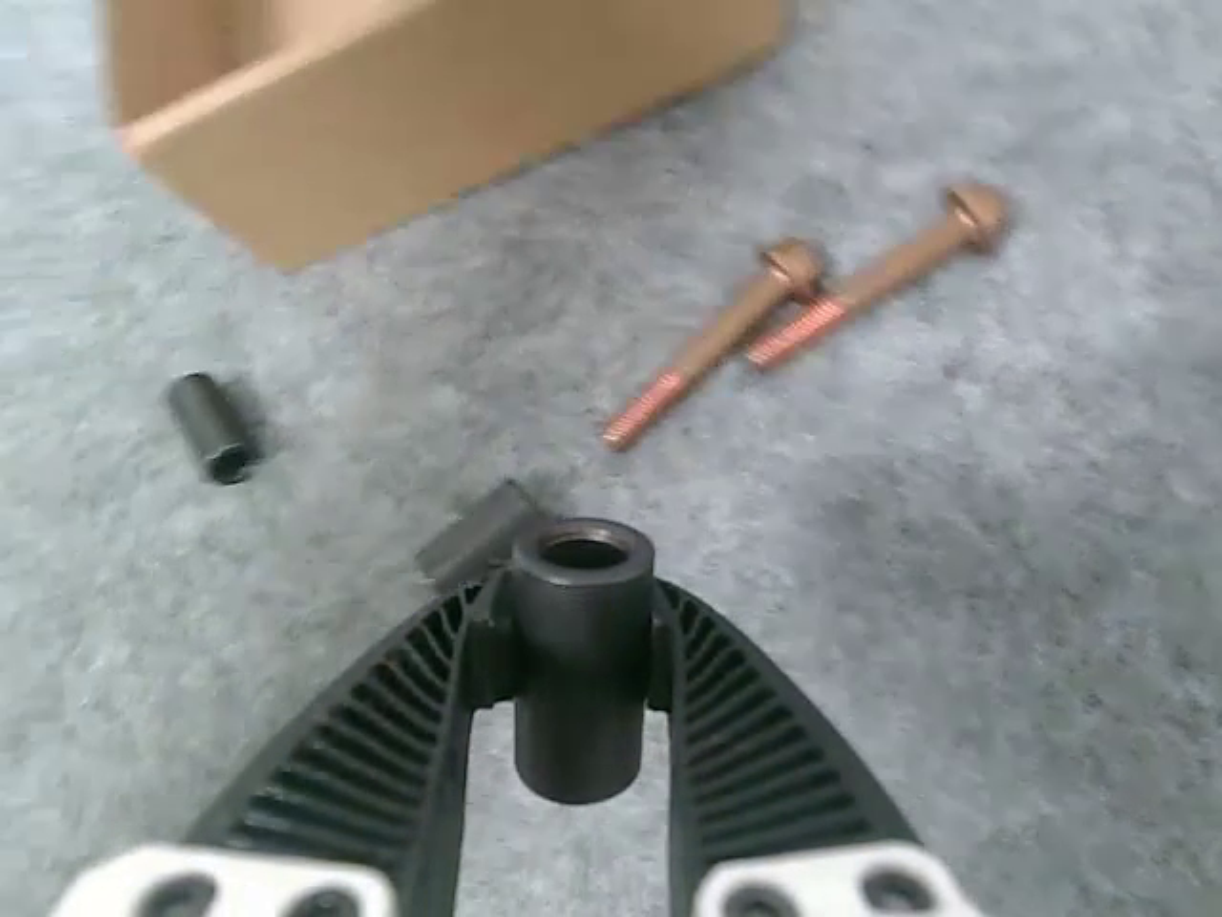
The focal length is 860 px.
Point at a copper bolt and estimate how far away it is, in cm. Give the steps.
Pixel: (791, 272)
Opposite edges: (628, 405), (814, 252)
Span in pixels = sqrt((814 - 628)^2 + (405 - 252)^2) = 241 px
Actual span: about 6.4 cm
Depth = focal length * actual span / span in pixels = 860 * 6.4 / 241 = 22.8 cm
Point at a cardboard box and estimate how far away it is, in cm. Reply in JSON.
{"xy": [312, 123], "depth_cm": 24.4}
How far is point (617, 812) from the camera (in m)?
0.208
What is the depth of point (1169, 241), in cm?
21.8
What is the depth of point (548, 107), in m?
0.263
